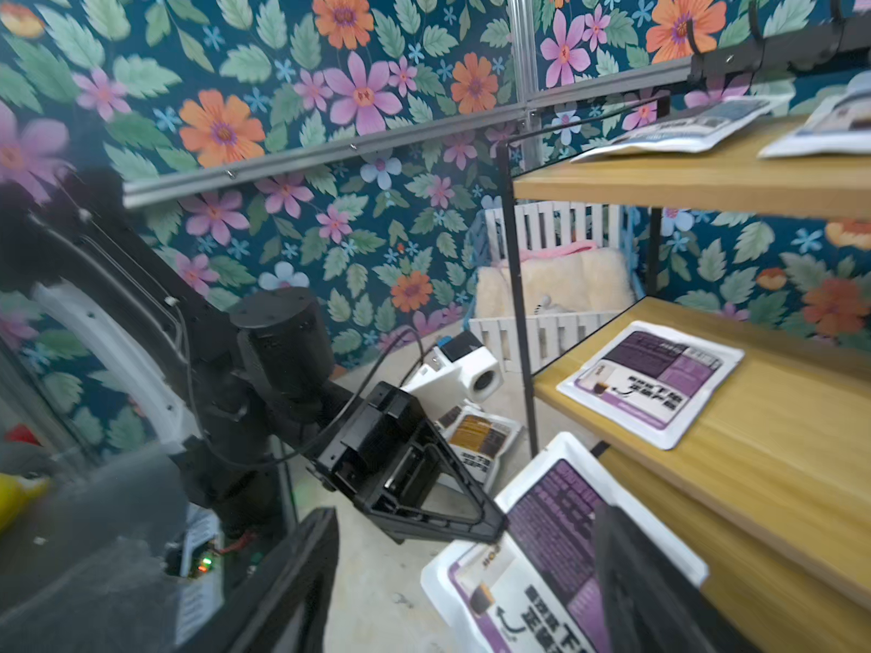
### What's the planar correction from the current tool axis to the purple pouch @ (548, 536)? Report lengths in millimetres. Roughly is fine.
Move 50 millimeters right and 102 millimeters down.

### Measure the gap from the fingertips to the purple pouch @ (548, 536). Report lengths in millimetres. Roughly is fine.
That's about 132 millimeters.

